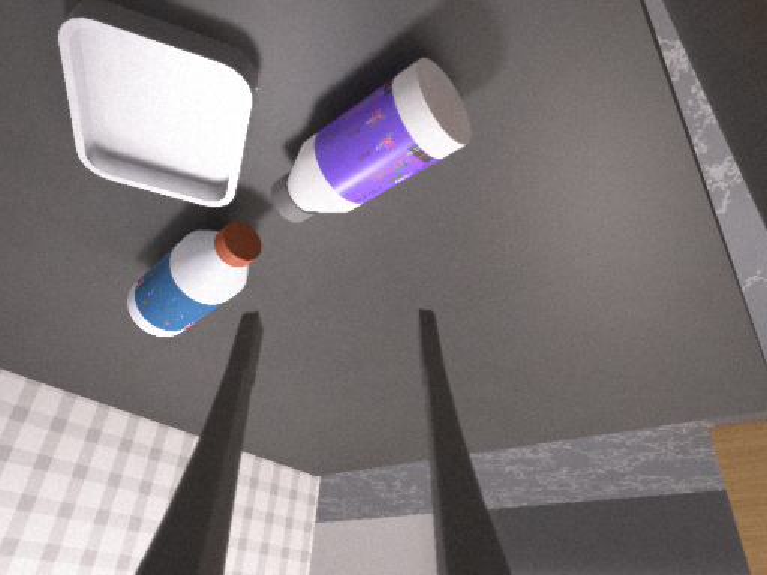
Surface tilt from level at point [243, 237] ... 90°
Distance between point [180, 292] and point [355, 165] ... 181 mm
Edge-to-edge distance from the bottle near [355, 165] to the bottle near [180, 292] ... 52 mm
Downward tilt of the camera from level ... 33°
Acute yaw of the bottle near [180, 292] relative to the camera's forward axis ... 42°
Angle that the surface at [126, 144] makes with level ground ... 0°
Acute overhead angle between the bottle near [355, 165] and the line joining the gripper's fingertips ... 41°
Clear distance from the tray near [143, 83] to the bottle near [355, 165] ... 22 mm
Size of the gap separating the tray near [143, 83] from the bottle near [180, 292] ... 14 mm
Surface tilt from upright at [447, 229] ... 90°
